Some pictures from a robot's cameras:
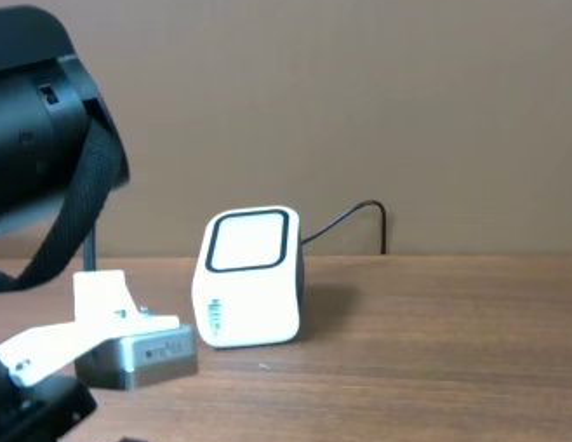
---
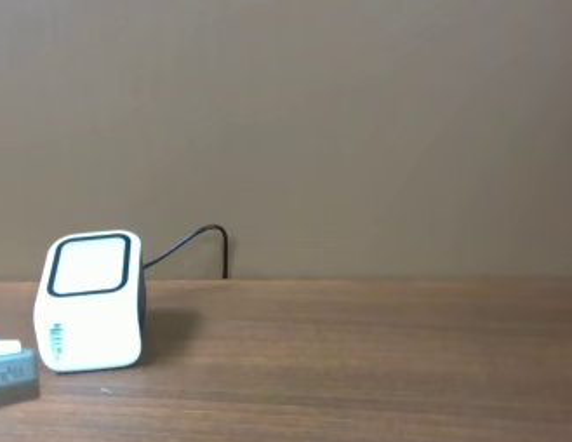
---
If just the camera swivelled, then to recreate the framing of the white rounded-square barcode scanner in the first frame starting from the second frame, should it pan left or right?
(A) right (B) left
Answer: B
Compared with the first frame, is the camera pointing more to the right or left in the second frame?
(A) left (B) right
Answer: B
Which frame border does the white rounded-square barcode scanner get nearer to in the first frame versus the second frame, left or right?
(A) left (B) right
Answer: B
